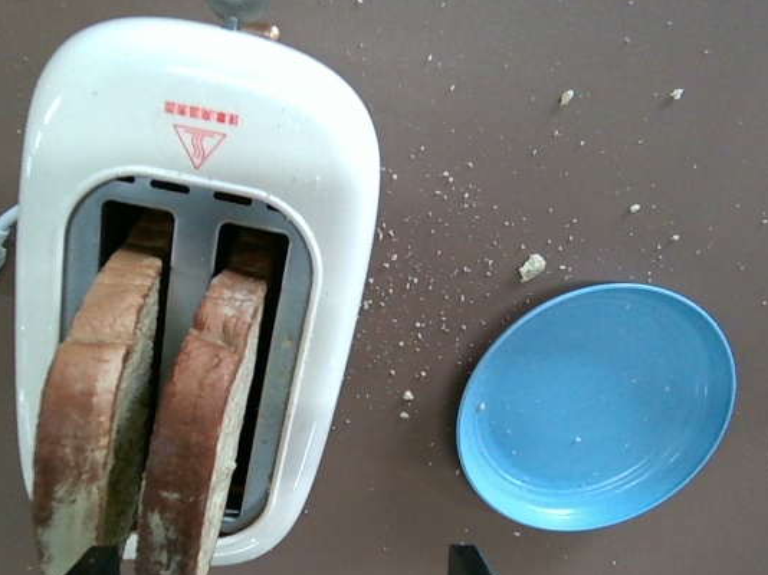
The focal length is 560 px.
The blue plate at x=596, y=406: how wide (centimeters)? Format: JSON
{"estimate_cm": 19.6}
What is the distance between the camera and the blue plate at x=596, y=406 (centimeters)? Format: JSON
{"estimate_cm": 40.7}
